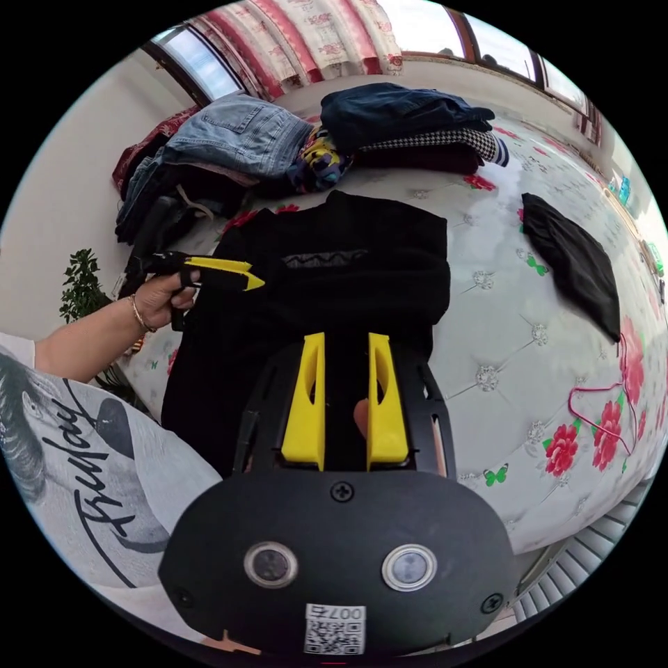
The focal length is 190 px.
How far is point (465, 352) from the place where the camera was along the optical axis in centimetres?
26.3

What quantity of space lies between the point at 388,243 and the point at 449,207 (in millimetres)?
209

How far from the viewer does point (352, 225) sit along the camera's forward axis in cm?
38.6

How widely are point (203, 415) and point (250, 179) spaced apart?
2.329ft

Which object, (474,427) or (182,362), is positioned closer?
(474,427)

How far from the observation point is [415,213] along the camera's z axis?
34.2cm

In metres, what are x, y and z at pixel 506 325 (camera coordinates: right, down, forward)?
(0.291, -0.023, 0.250)

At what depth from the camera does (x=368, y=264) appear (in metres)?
0.339

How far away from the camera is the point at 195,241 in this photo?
0.666 m

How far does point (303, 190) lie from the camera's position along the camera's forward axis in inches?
19.21

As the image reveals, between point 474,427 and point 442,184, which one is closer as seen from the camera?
point 474,427

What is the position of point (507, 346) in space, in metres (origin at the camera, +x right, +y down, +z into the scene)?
(0.284, 0.010, 0.242)

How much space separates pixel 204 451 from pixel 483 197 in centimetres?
92.2

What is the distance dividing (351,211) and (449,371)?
399 mm

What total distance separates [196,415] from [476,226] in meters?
0.761

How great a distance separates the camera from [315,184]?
0.455m

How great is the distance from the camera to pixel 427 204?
368mm

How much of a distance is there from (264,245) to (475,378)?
0.544 metres

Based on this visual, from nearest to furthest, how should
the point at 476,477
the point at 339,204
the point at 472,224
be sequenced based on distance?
the point at 476,477
the point at 472,224
the point at 339,204

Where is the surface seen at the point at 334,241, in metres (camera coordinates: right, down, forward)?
(0.001, -0.212, 0.390)

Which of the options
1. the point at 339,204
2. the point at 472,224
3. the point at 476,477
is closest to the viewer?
the point at 476,477

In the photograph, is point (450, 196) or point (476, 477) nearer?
point (476, 477)

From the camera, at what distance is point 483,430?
22.1 cm
